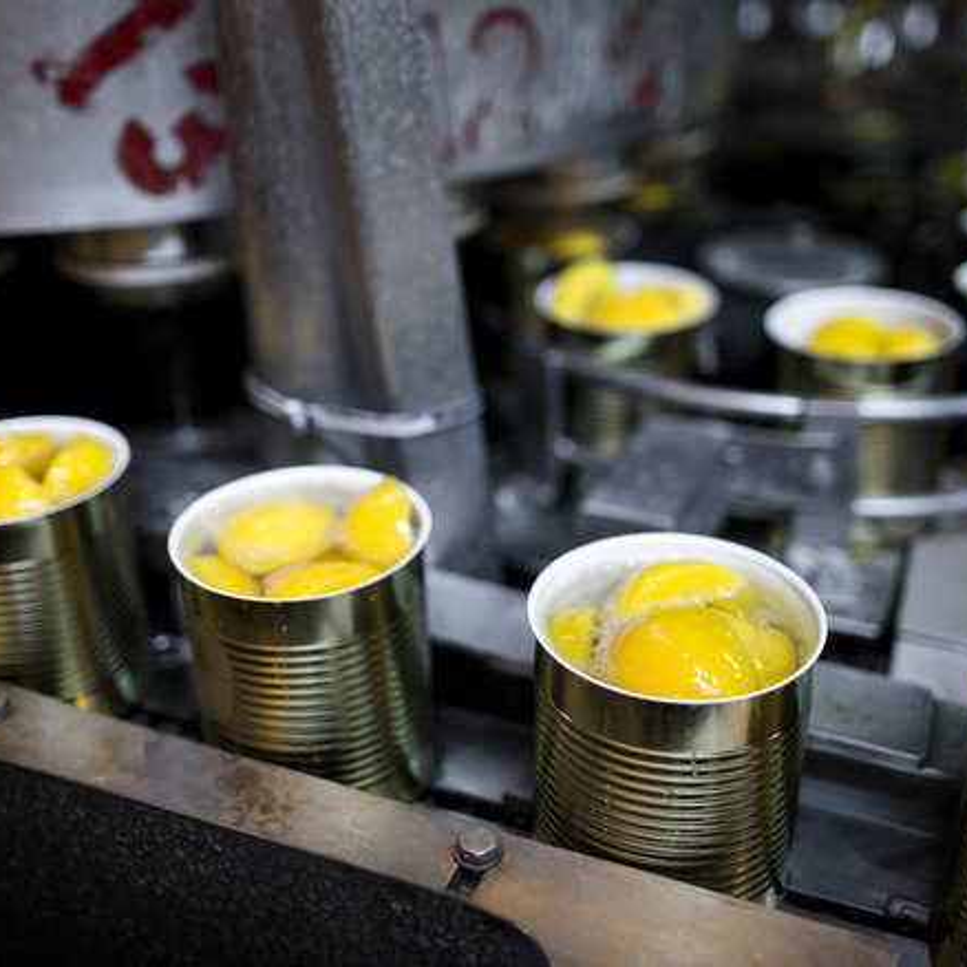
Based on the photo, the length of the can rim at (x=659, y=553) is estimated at 0.108 m.
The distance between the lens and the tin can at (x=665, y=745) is 0.422 m.
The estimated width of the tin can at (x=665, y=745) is 0.093 m.
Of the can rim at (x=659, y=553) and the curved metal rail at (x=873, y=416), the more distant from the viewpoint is the curved metal rail.
